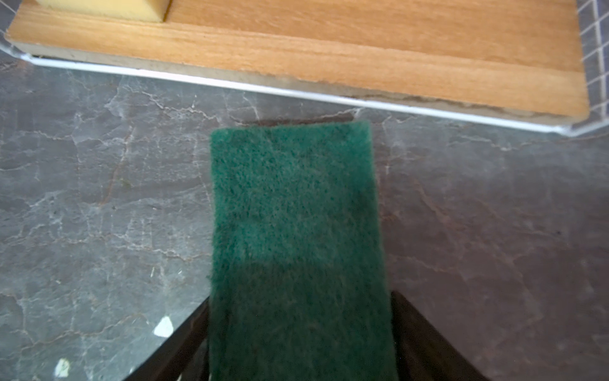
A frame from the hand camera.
[request] How far is the spot at pixel column 208, row 75 from where the picture was taken? I need it in inches.
[reply] Approx. 4.4 inches
[request] What's the distance to the spot at pixel column 147, row 237 from the camera position? I need it in inches.
[reply] Approx. 4.2 inches
[request] Based on this photo, what's the distance between the spot at pixel column 147, row 237 and the spot at pixel column 128, row 355? I need it in inches.
[reply] Approx. 1.9 inches
[request] Determine whether the spot at pixel column 128, row 355 is located at a distance greater than 2 inches from the camera.
[reply] Yep
[request] Who is nearer to the camera, the spot at pixel column 137, row 299 or the spot at pixel column 384, row 306?
[reply] The spot at pixel column 384, row 306
[request] Could you work out the distance between the spot at pixel column 137, row 299 and the spot at pixel column 515, row 327? I need it in inches.
[reply] Approx. 6.8 inches
[request] Given 8.2 inches, is the spot at pixel column 515, row 327 nearer the camera than that?
[reply] Yep
[request] Camera-to-spot at pixel column 338, row 59 range? I need it in inches.
[reply] Approx. 4.1 inches
